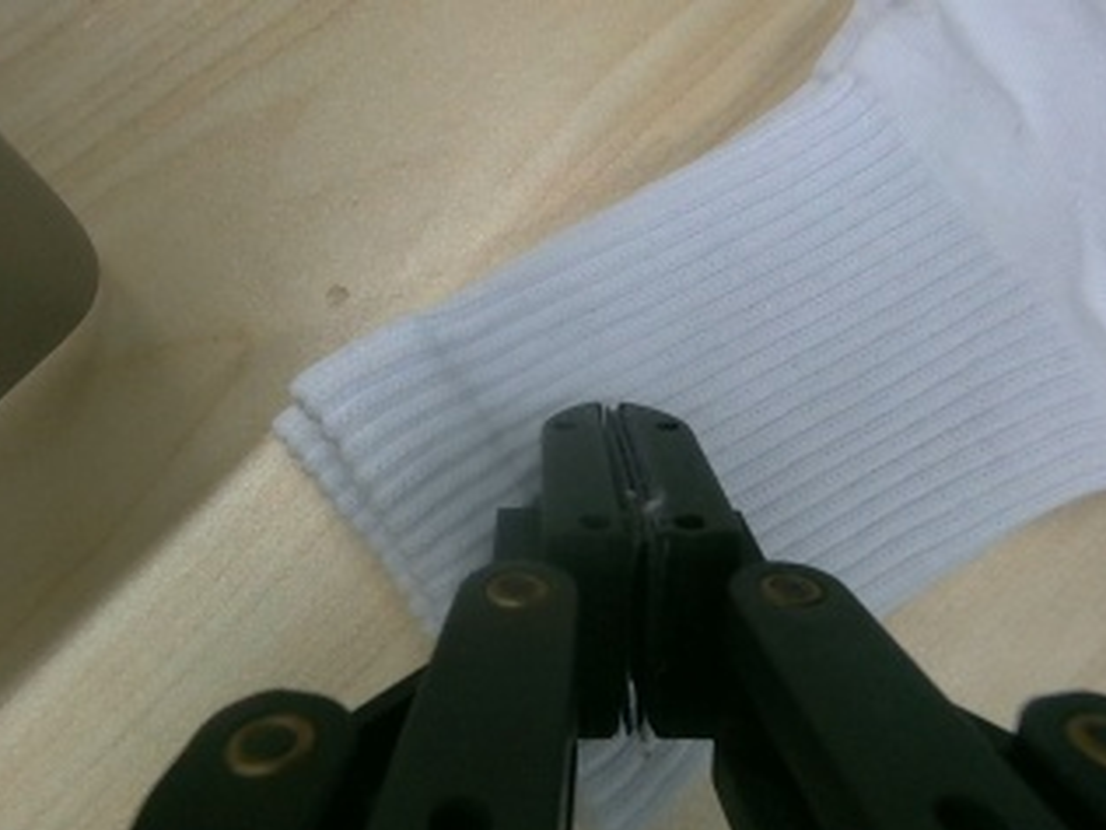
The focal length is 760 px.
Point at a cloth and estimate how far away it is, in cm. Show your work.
Location: (936, 295)
Opposite edges: (739, 138), (932, 577)
Size in pixels = √((932 - 739)² + (577 - 138)²) = 480 px
Physical size ≈ 7.8 cm
Distance from the camera = focal length × physical size / size in pixels = 760 × 7.8 / 480 = 12.3 cm
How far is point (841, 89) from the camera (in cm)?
12.9
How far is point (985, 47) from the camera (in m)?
0.132
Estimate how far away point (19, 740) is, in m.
0.103
